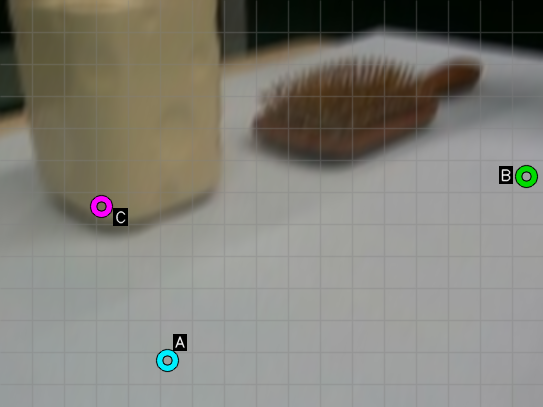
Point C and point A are 11.2 cm apart.
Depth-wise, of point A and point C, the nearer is point A.
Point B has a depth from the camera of 39.8 cm.
